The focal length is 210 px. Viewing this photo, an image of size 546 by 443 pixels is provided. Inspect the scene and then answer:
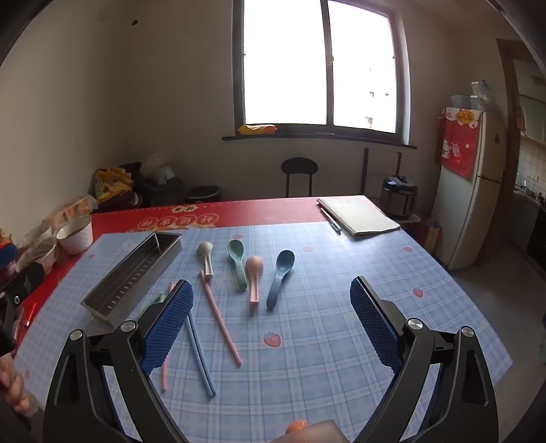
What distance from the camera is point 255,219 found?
0.631 meters

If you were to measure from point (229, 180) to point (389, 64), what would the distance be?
5.719ft

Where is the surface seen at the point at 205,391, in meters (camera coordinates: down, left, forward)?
(0.211, 0.081, 0.199)

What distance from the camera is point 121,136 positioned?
1.141 metres

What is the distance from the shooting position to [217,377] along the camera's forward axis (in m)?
0.219

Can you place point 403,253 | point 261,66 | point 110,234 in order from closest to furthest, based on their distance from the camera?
point 403,253 → point 110,234 → point 261,66

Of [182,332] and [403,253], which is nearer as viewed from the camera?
[182,332]

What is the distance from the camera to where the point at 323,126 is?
1433 mm

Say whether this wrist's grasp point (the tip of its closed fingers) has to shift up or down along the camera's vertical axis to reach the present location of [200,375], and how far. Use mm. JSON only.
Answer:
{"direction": "down", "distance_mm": 162}

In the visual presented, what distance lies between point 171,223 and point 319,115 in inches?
52.63

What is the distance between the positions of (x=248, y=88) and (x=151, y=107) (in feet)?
2.331

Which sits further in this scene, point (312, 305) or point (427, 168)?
point (427, 168)

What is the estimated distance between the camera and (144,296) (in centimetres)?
34.5

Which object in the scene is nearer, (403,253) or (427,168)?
(403,253)

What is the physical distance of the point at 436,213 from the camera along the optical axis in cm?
146.1

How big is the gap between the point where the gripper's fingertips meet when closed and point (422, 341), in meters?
0.094

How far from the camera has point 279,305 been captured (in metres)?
0.340

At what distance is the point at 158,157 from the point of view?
3.695 ft

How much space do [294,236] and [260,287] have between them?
19.7 centimetres

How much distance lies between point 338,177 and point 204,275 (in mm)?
1351

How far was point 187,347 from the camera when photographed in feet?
0.854

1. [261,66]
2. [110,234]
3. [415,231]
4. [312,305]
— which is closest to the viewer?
[312,305]

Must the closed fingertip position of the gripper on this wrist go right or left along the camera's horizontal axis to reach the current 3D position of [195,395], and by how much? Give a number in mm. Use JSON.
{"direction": "left", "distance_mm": 95}

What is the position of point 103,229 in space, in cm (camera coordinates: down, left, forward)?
(1.0, 60.3, 59.6)

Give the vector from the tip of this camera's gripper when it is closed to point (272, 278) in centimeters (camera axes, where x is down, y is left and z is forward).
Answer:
(6.4, -0.4, 27.3)

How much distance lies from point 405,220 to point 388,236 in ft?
3.114

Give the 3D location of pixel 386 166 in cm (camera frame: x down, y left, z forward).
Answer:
(-48.9, -94.3, 146.8)
